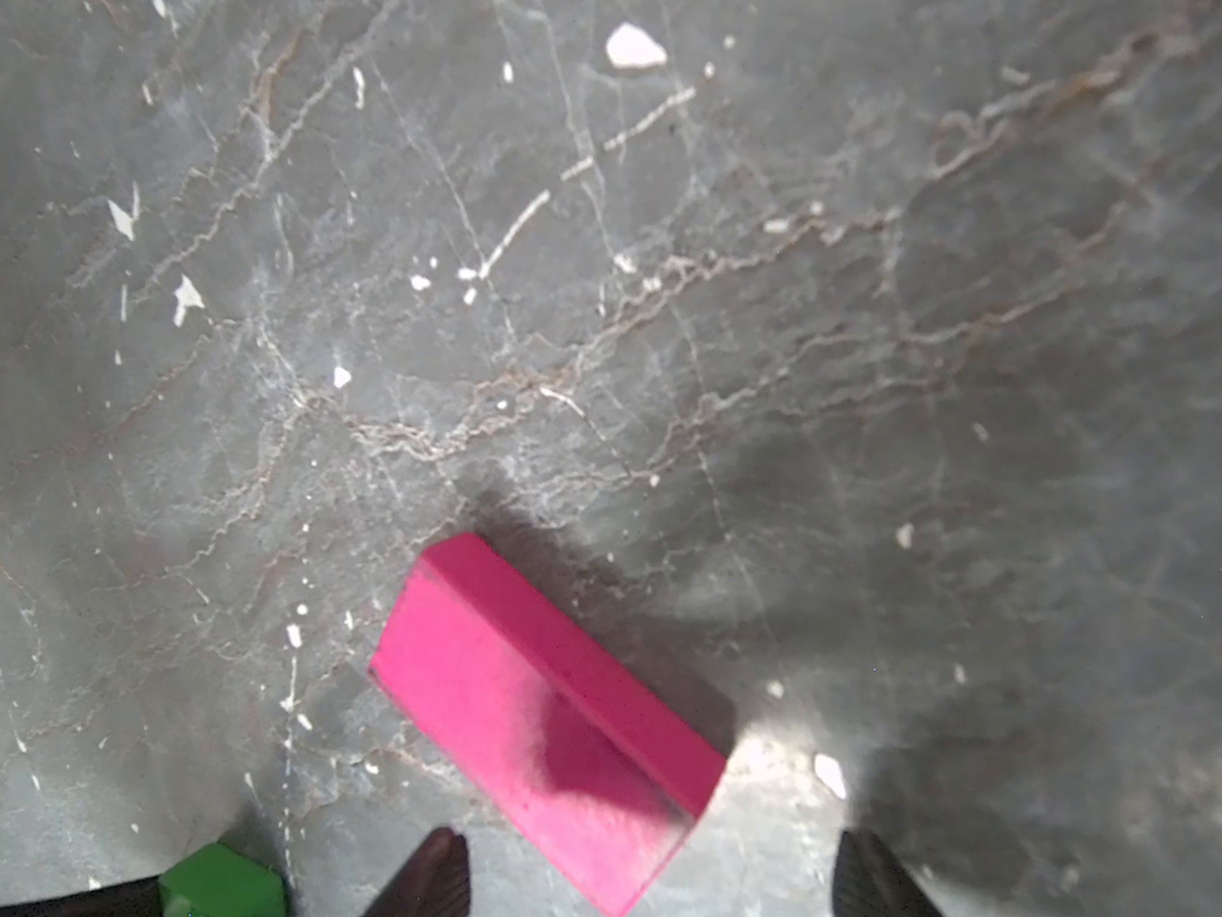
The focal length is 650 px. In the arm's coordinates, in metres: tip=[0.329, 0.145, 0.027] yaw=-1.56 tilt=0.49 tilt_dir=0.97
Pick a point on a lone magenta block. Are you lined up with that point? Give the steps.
Lone magenta block: at (549, 720)
Going straight down, the gripper lands at: (668, 850)
Error right in the image ≈ -0.020 m
Error up in the image ≈ 0.015 m
Image right, in the arm's axes = (cos(yaw), sin(yaw)) = (cos(-1.56), sin(-1.56)) = (0.011, -1.000)
Image up, in the arm's axes = (-sin(yaw), cos(yaw)) = (1.000, 0.011)
Move = error right * image right + error up * image up = -0.020 * (0.011, -1.000) + 0.015 * (1.000, 0.011) = (0.015, 0.020) m
Target = tip + move = (0.329, 0.145) + (0.015, 0.020) = (0.344, 0.165) m
Length of the move = sqrt(0.015^2 + 0.020^2) = 0.025 m
Lined up (within 0.02 m)? 0.025 >= 0.02, so no
